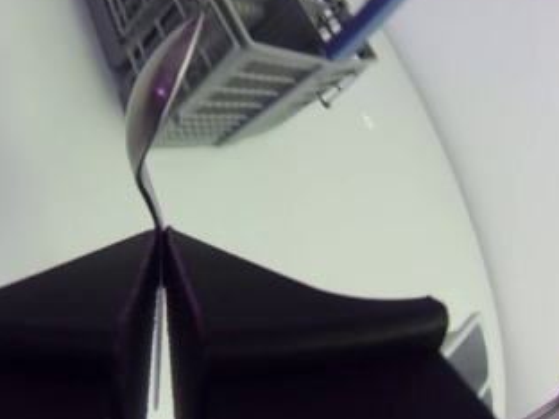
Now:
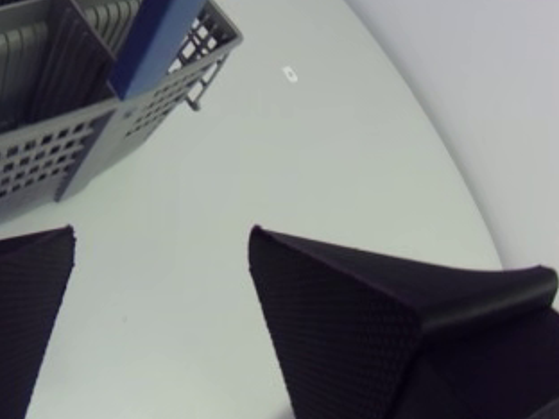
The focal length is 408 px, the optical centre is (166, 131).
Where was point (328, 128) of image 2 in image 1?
[390, 171]
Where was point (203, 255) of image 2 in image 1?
[301, 224]
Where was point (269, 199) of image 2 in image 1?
[347, 204]
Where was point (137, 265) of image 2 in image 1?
[258, 214]
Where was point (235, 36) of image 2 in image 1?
[374, 57]
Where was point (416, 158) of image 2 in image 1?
[449, 221]
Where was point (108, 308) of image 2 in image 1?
[235, 238]
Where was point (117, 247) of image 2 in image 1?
[247, 196]
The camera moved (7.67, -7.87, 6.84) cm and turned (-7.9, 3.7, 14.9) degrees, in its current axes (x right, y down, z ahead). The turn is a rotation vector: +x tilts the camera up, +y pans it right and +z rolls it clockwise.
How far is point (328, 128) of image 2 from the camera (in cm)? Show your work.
In image 1: (390, 171)
Lens distortion: too large to triangulate
Estimated depth ≈ 39.2 cm
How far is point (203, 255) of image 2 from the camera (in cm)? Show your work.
In image 1: (301, 224)
Lens distortion: too large to triangulate
Estimated depth ≈ 26.3 cm
